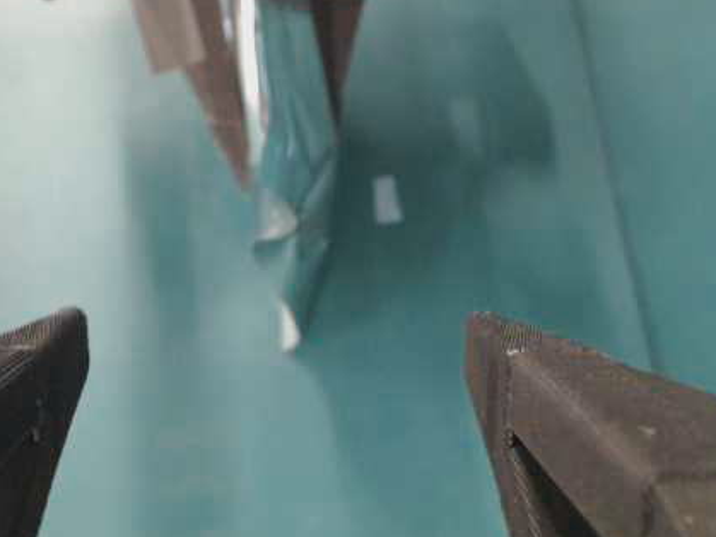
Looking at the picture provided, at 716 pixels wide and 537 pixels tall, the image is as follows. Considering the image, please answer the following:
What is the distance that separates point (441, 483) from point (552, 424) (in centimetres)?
27.7

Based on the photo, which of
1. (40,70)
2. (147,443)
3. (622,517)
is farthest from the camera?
(40,70)

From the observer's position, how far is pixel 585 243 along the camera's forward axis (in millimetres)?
418

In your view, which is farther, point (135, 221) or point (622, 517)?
point (135, 221)

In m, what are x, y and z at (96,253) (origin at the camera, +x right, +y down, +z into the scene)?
(-0.097, -0.005, 0.408)

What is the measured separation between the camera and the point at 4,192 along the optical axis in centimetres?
41.5

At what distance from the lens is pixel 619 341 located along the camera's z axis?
0.405 metres

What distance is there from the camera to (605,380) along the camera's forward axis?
117 millimetres

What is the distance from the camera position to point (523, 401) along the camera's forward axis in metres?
0.125

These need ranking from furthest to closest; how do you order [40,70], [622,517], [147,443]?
1. [40,70]
2. [147,443]
3. [622,517]

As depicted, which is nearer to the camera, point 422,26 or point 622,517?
point 622,517

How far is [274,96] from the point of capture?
0.242 m

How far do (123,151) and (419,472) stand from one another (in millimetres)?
165

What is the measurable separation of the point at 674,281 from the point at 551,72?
3.72 inches

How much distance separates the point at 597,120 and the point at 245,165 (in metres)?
0.146

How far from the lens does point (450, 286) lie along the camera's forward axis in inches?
16.14

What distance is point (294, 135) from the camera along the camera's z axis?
0.253m

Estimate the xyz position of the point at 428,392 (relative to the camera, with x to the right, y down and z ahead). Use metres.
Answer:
(0.025, 0.044, 0.396)

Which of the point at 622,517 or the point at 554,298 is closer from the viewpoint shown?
the point at 622,517

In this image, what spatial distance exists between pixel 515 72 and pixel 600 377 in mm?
336

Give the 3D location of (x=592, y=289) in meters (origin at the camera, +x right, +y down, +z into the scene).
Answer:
(0.085, 0.008, 0.412)

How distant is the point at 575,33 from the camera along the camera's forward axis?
0.448 metres

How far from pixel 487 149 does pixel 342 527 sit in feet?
0.502
